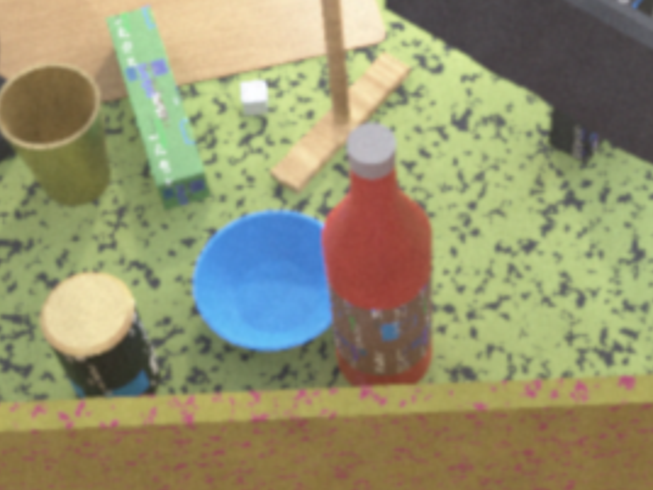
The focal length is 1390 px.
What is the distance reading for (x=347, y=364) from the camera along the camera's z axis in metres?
1.069

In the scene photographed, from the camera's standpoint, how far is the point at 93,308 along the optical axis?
1.009 metres

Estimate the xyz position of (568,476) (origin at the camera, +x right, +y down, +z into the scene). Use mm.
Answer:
(182, 174, 1039)

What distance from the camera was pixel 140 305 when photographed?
1.146 metres

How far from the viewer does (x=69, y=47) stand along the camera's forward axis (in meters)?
1.277

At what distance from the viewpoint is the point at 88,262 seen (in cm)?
116.9

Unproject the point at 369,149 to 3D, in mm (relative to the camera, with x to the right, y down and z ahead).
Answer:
(26, -58, 847)

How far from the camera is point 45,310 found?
101.0cm

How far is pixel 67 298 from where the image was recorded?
1014mm

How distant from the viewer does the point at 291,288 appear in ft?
3.739

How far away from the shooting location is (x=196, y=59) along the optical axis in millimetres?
1262

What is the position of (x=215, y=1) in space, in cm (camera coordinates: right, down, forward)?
(-10.2, -22.5, 129.4)
